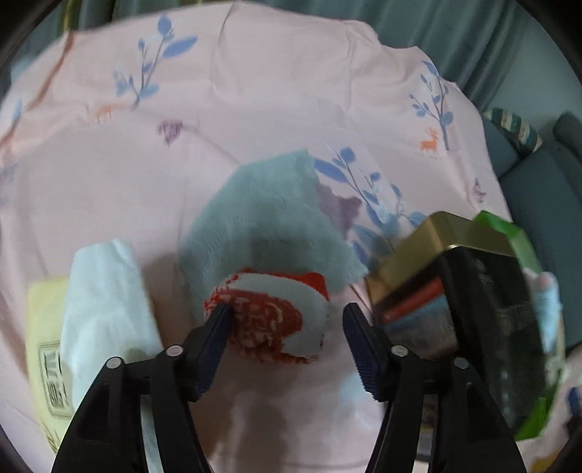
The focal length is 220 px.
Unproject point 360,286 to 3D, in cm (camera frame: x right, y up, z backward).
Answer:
(5.7, -3.0, -17.0)

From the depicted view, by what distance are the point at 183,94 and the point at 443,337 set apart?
0.434 metres

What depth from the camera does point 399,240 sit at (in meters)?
0.215

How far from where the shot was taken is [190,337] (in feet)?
0.267

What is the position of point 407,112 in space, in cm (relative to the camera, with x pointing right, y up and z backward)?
(24.2, 27.8, -34.9)

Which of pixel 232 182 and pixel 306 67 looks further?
pixel 306 67

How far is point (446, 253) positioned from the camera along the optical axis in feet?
0.312

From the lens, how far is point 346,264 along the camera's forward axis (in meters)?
0.165

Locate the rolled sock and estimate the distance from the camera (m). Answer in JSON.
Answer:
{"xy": [269, 317], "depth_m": 0.108}

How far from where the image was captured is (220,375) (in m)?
0.115

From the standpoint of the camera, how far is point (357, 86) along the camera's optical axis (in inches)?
12.97

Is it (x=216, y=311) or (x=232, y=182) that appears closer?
(x=216, y=311)

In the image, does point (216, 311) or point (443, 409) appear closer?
point (443, 409)

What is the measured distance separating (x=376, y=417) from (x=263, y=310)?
0.114m

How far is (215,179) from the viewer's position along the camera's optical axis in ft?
0.621

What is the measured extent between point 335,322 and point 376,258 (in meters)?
0.076

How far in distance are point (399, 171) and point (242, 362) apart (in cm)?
32.1

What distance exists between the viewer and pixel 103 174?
0.170 m
